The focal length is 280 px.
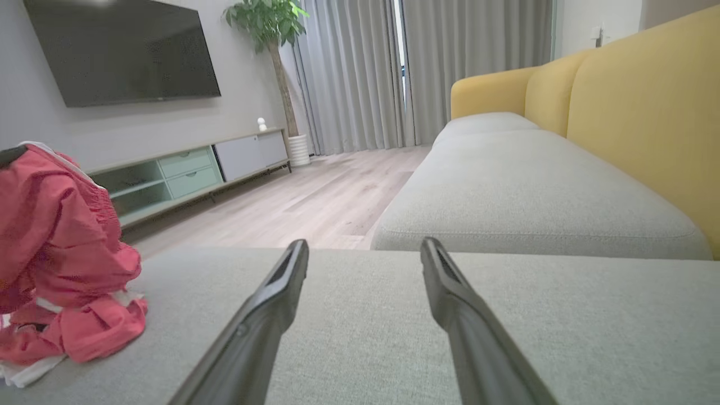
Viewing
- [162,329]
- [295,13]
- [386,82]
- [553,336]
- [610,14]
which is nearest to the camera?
[553,336]

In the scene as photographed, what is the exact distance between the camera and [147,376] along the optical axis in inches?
9.37

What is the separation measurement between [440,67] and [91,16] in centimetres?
300.8

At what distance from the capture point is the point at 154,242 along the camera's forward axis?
172.0 cm

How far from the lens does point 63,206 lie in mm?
271

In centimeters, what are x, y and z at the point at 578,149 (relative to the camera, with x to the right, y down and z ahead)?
(66.5, -23.2, 83.0)

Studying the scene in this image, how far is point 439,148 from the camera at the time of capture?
117.4cm

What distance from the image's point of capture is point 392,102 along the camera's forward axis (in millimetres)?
3404

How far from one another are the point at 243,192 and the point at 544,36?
130.19 inches

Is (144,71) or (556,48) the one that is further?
(556,48)

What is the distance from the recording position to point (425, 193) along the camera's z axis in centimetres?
65.0

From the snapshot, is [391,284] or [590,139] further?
[590,139]

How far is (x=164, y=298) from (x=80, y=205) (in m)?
0.147

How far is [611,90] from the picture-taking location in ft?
2.625

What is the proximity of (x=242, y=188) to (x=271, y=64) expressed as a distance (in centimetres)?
160.9

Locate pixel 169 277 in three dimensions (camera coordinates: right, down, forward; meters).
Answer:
(-0.299, 0.082, 0.428)

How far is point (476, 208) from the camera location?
531 millimetres
